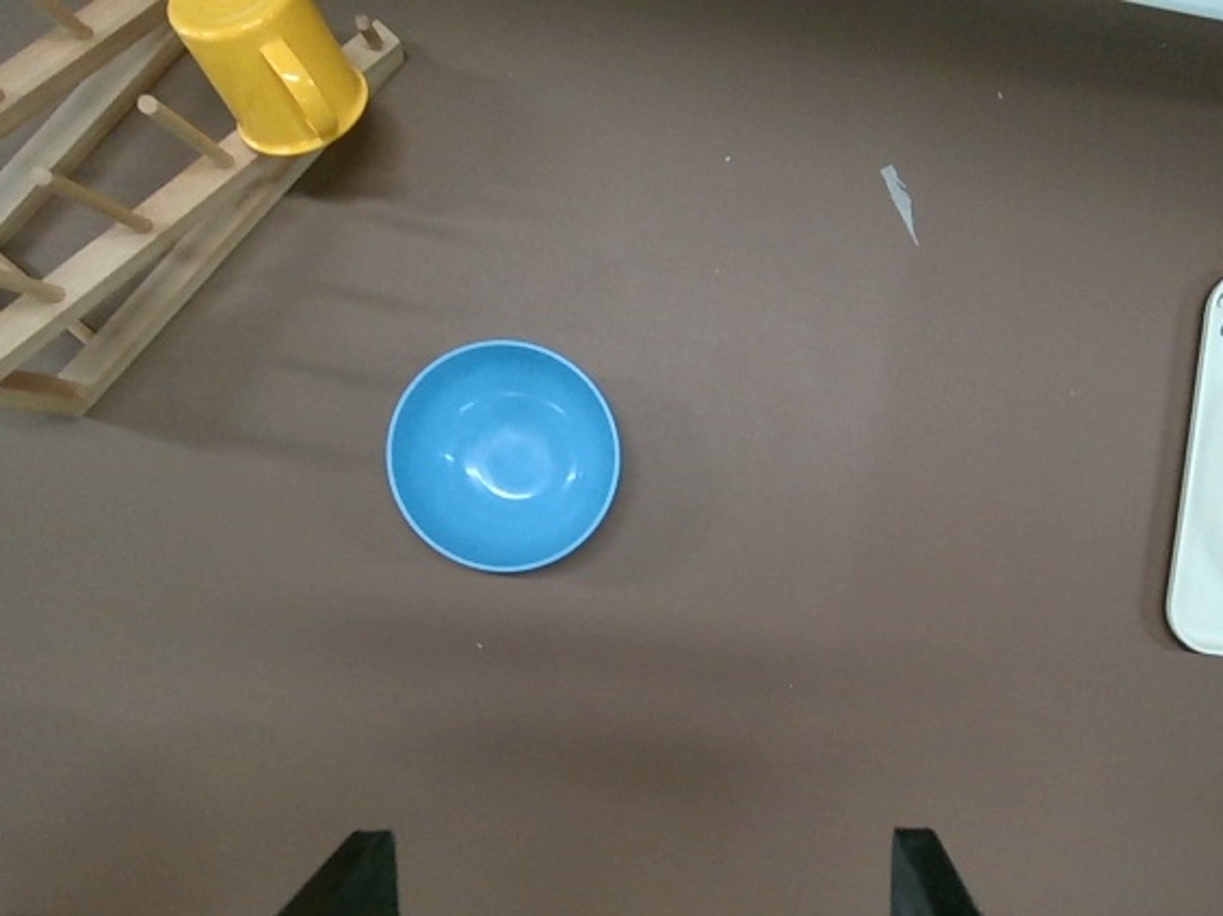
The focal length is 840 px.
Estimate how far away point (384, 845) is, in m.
0.145
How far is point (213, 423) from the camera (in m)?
0.529
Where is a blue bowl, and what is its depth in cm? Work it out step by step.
Pixel: (503, 453)
Edge pixels: (388, 455), (617, 455)
Size in pixels = 617 - 388 = 229 px
Real size ≈ 13.4 cm
Depth = focal length · real size / size in pixels = 840 · 13.4 / 229 = 49.2 cm
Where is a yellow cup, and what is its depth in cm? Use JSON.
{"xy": [271, 55], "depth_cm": 41.1}
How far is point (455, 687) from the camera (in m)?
0.550
